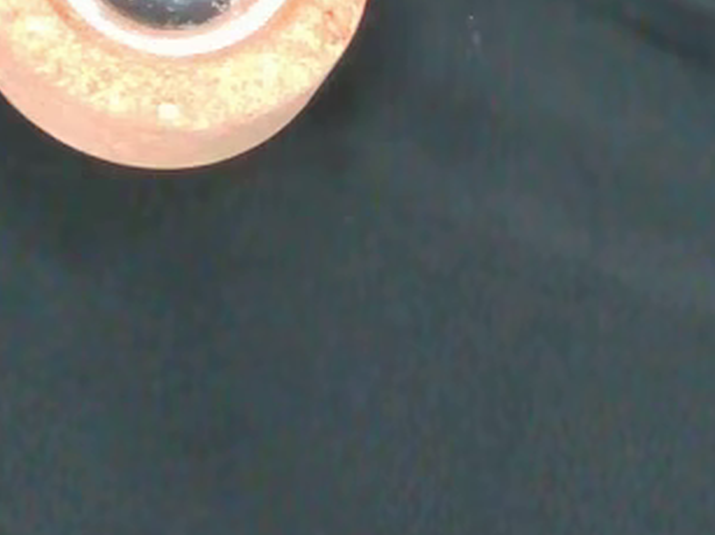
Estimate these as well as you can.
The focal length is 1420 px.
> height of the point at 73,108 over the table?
It's 21 mm up.
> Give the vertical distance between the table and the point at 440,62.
Its height is 0 mm.
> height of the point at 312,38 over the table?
It's 29 mm up.
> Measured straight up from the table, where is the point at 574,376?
It's 0 mm up.
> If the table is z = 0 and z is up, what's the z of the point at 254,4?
It's 33 mm up.
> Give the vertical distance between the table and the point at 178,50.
It's 29 mm up.
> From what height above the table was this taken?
The camera is at 279 mm.
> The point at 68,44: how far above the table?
Its height is 29 mm.
